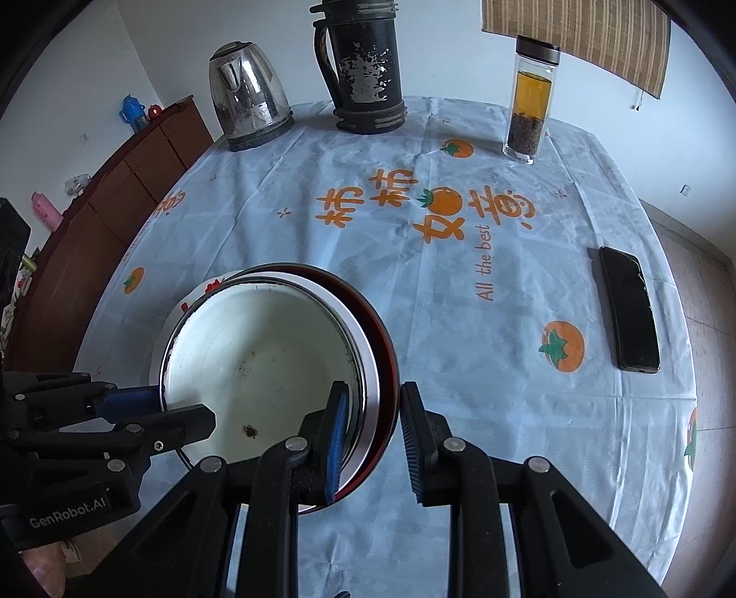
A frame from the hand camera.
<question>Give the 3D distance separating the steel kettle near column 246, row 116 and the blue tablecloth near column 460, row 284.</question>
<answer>The distance separating the steel kettle near column 246, row 116 and the blue tablecloth near column 460, row 284 is roughly 54.7 centimeters.</answer>
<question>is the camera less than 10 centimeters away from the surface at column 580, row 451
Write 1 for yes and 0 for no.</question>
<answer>0</answer>
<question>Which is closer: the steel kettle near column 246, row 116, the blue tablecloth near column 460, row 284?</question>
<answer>Between the steel kettle near column 246, row 116 and the blue tablecloth near column 460, row 284, the lens is nearest to the blue tablecloth.</answer>
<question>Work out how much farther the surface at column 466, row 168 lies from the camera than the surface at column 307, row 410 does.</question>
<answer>The surface at column 466, row 168 is more remote from the camera than the surface at column 307, row 410 by 21.1 centimeters.</answer>
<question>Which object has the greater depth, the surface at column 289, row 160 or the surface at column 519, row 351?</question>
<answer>Looking at the surface at column 289, row 160 and the surface at column 519, row 351, the one further back is the surface at column 289, row 160.</answer>
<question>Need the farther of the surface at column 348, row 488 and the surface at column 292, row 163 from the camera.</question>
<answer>Measured from the camera, the farther of the surface at column 348, row 488 and the surface at column 292, row 163 is the surface at column 292, row 163.</answer>
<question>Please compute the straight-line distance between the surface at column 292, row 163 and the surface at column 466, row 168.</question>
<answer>The segment joining the surface at column 292, row 163 and the surface at column 466, row 168 has a length of 28.7 centimeters.</answer>
